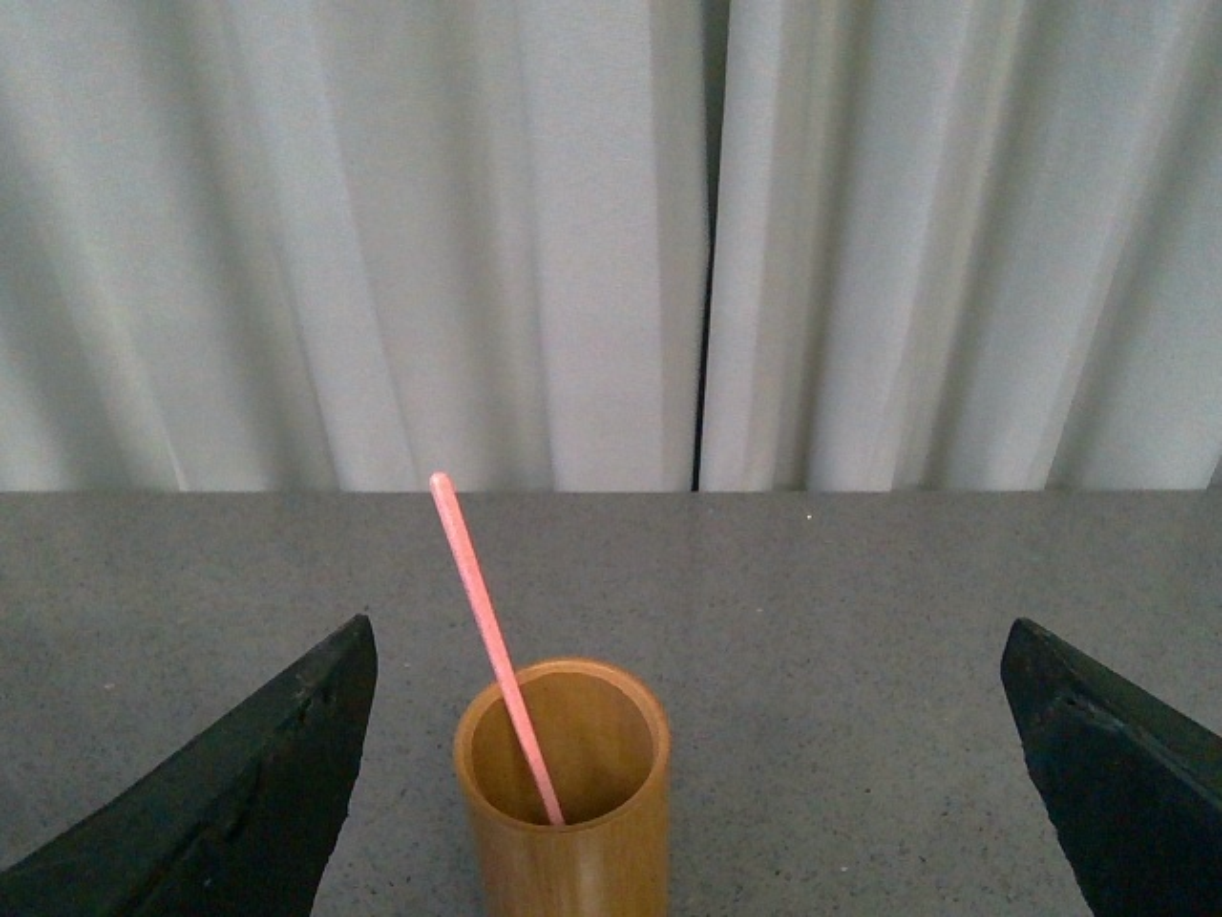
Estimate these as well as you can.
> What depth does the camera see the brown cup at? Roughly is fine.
Approximately 33 centimeters.
